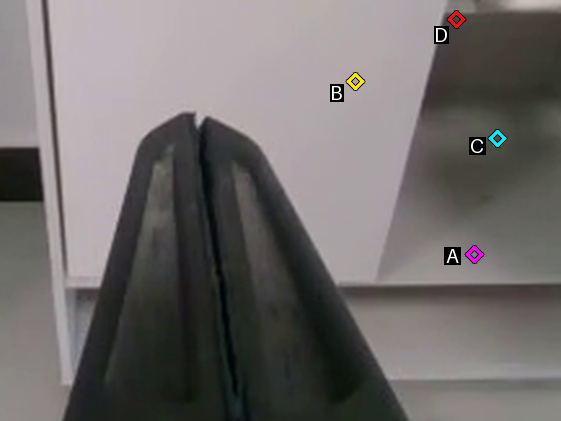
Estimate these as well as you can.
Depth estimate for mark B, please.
About 518 millimeters.

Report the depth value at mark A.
The camera is 682 millimeters from mark A.

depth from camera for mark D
Maybe 774 millimeters.

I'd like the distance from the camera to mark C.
The depth is 773 millimeters.

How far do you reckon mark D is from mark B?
It comes to 290 millimeters.

